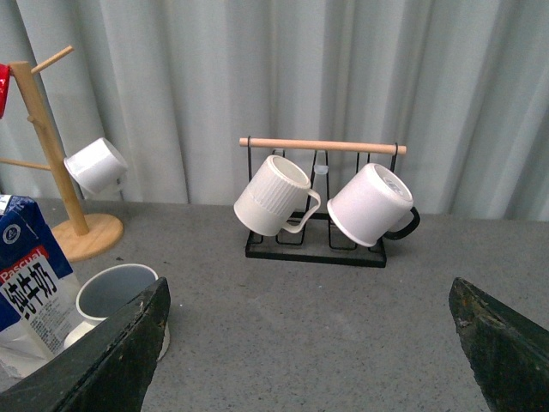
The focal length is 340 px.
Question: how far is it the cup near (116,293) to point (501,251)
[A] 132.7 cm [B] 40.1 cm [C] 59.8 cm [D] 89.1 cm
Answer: C

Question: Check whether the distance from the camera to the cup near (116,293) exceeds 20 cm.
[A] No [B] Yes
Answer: B

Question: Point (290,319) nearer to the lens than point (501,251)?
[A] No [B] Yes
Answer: B

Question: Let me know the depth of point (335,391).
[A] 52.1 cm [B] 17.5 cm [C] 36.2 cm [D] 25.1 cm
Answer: C

